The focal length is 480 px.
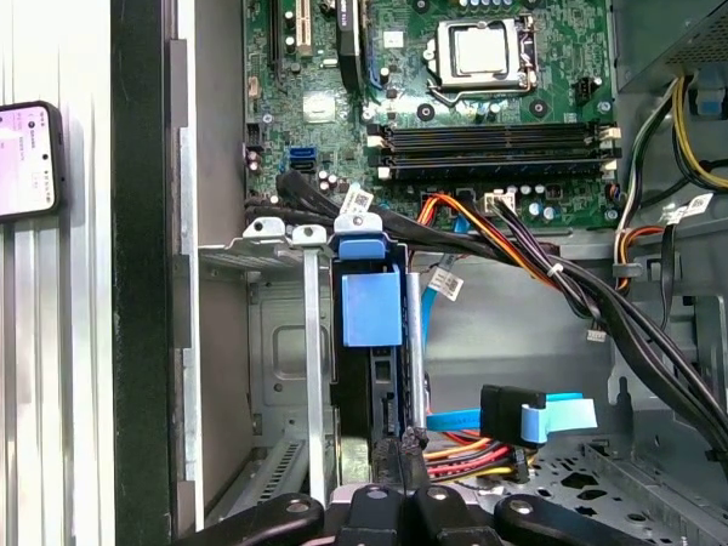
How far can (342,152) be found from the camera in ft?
1.043

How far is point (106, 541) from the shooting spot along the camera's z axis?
328mm

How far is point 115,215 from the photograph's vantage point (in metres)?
0.159

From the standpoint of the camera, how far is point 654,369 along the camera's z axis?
8.06 inches

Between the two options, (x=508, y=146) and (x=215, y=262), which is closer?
(x=215, y=262)

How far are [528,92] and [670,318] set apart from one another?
0.178m

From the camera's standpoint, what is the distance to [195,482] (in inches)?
6.38

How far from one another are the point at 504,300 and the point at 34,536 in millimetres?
363

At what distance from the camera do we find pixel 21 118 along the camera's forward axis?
32.8cm

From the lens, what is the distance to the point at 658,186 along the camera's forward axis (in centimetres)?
32.1

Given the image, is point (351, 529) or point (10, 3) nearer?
point (351, 529)

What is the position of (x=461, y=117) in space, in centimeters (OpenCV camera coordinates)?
(6.5, -10.3, 31.8)

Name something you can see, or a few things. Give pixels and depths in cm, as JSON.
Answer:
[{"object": "disk", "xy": [371, 310], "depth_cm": 17.4}, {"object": "bare sheet-metal drive cage", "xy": [278, 341], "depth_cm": 32.7}]

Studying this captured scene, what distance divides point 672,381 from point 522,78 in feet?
0.694

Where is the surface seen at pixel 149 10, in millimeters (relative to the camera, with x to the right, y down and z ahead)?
(-73, -89, 162)

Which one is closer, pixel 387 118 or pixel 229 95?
pixel 229 95

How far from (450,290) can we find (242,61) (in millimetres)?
209

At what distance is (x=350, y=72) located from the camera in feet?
0.896
